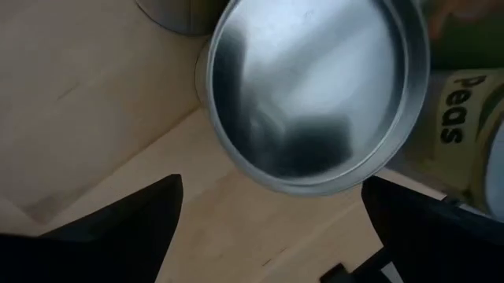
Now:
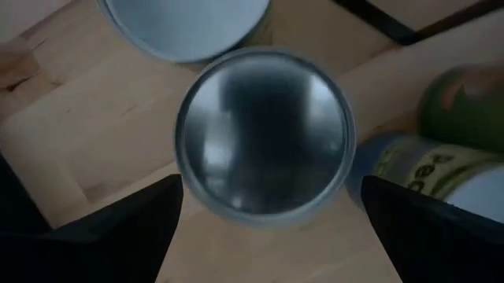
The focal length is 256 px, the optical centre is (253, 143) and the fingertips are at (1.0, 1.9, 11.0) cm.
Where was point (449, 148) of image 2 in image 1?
[468, 71]
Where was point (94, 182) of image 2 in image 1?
[34, 199]
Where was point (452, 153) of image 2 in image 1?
[481, 74]
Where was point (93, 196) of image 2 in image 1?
[41, 216]
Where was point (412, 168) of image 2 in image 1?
[440, 99]
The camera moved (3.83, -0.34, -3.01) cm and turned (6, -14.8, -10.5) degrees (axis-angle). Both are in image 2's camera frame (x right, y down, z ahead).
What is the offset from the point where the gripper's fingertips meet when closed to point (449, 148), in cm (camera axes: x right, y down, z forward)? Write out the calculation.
In image 1: (468, 71)
Lens distortion: small
Corrected for the turn = (468, 71) rotated by (-6, 14.8, 10.5) degrees = (621, 140)
Parallax in x = 621 − 449 = 172 px
Pixels from centre = 621 − 253 = 368 px
Depth = (focal length × move right − pixels from centre × move ahead) ÷ parallax = (256 × 3.83 − 368 × (-3.01)) ÷ 172 = (980.48 − (-1107.68)) ÷ 172 = 2088.16 ÷ 172 = 12.1 cm
Right of the camera ≈ 9.4 cm
Down from the camera ≈ 0.2 cm
Offset = (right, down, depth) − fingertips = (9.4, 0.2, 12.1) − (1.0, 1.9, 11.0) = (8.4, -1.7, 1.1) cm
Between the fingers? no
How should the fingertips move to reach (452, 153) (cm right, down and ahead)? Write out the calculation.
In image 1: (481, 74)
Lens distortion: small
Corrected for the turn = (481, 74) rotated by (-6, 14.8, 10.5) degrees = (644, 147)
Parallax in x = 644 − 452 = 192 px
Pixels from centre = 644 − 253 = 391 px
Depth = (focal length × move right − pixels from centre × move ahead) ÷ parallax = (256 × 3.83 − 391 × (-3.01)) ÷ 192 = (980.48 − (-1176.91)) ÷ 192 = 2157.39 ÷ 192 = 11.2 cm
Right of the camera = (x − centre x) × depth ÷ focal length = (452 − 253) × 11.2 ÷ 256 = 8.7 cm
Down from the camera = (y − centre y) × depth ÷ focal length = (153 − 143) × 11.2 ÷ 256 = 0.4 cm
Offset = (right, down, depth) − fingertips = (8.7, 0.4, 11.2) − (1.0, 1.9, 11.0) = (7.7, -1.5, 0.2) cm
Between the fingers? no
